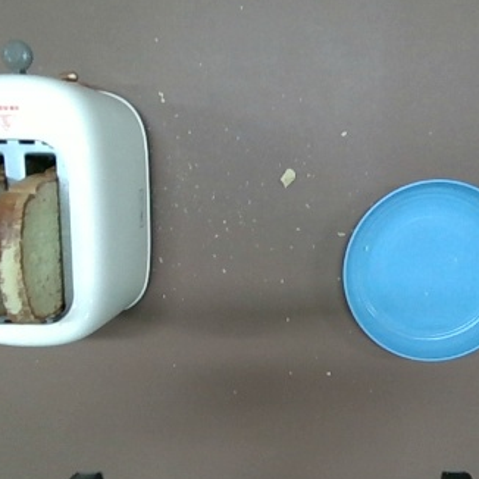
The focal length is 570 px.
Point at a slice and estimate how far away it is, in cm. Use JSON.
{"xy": [30, 266], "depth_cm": 40.8}
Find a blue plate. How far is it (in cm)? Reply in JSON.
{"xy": [434, 276], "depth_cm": 63.0}
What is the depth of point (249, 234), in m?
0.622
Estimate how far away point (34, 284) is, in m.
0.414
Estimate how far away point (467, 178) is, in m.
0.616
